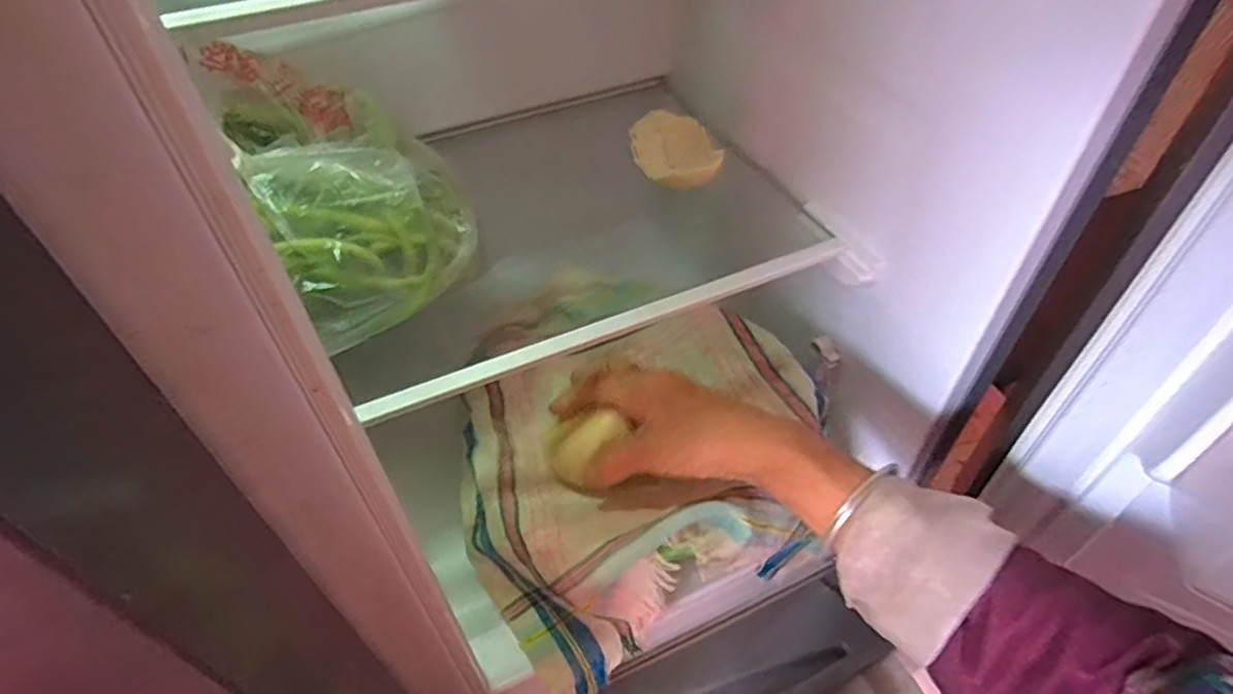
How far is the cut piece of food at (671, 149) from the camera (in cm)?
47.3
